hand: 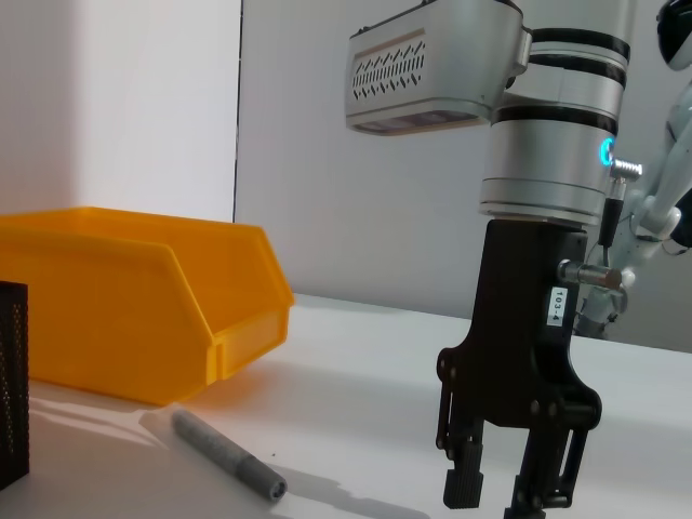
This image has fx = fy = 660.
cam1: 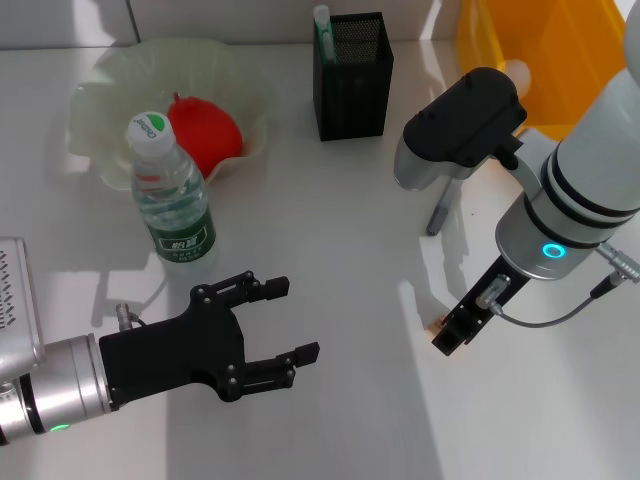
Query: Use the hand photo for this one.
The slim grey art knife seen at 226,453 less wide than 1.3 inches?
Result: Yes.
